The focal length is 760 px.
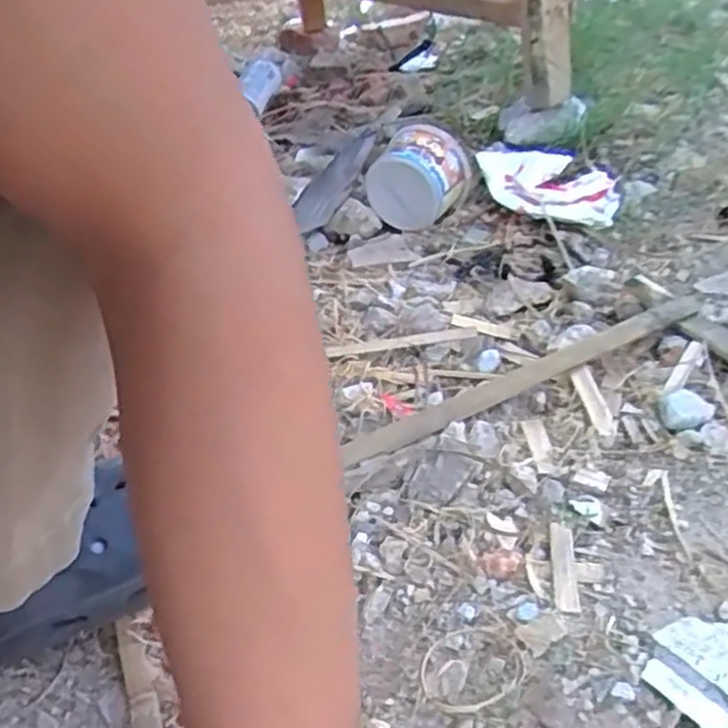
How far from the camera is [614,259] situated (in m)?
0.753

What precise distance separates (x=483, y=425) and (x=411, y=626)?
0.168 m

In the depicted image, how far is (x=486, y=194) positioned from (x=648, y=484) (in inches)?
19.93

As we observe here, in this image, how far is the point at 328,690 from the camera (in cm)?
22.3

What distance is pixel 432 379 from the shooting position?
608 millimetres

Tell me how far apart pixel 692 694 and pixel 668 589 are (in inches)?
2.80

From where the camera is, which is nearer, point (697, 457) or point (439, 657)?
point (439, 657)

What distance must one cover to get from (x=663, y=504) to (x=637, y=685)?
137mm

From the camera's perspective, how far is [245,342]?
8.60 inches

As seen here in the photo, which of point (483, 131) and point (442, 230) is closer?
point (442, 230)

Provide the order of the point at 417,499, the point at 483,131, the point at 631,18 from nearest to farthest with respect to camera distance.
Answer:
the point at 417,499 < the point at 483,131 < the point at 631,18

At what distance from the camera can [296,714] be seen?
0.224 meters

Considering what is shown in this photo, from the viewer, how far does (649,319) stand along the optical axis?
60.2 centimetres

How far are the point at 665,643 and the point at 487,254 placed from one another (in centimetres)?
47.5

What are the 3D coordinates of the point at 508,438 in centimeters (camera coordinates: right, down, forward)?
(10.4, 5.3, 54.6)

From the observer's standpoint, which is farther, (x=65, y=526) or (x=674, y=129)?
(x=674, y=129)

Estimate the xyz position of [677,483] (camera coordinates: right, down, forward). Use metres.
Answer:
(0.206, 0.078, 0.501)

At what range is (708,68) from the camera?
3.700ft

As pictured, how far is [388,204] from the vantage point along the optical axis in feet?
2.943

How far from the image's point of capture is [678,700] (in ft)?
1.209

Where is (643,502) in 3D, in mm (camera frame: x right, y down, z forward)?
(179, 88, 489)

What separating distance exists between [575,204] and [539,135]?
0.604 feet

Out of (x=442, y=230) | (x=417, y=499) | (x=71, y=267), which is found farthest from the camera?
(x=442, y=230)
